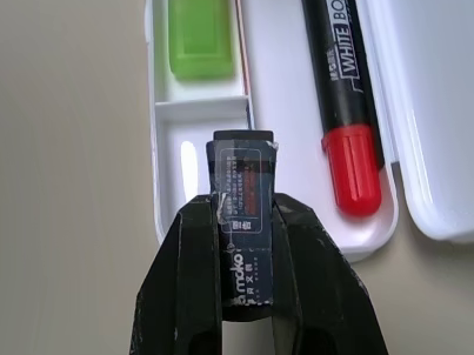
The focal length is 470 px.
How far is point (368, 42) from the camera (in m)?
0.176
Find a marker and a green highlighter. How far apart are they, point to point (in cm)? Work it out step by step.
Marker: at (327, 1), depth ~ 18.0 cm
Green highlighter: at (200, 38), depth ~ 18.4 cm
Difference in the image plane ~ 5.1 cm
Depth difference = 18.4 - 18.0 = 0.4 cm
Total distance = sqrt(difference in the image plane**2 + depth difference**2) = sqrt(5.1**2 + 0.4**2) = 5.1 cm
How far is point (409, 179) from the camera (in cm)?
15.5
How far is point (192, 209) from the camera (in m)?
0.110
